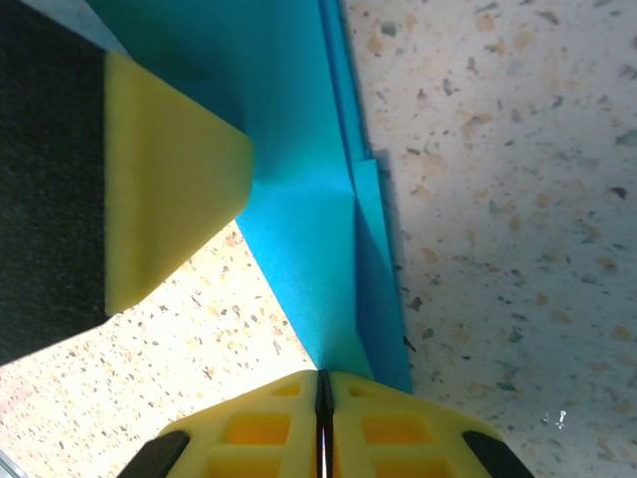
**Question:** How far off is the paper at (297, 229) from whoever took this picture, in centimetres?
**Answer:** 8.7 cm.

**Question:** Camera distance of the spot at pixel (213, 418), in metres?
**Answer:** 0.066 m.

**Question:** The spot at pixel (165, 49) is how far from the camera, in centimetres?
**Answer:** 9.1 cm.

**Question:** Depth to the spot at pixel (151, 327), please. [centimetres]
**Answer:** 13.1 cm.

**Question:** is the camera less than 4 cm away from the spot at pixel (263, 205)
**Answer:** No.

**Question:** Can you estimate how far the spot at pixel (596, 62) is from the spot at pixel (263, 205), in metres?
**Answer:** 0.065 m.

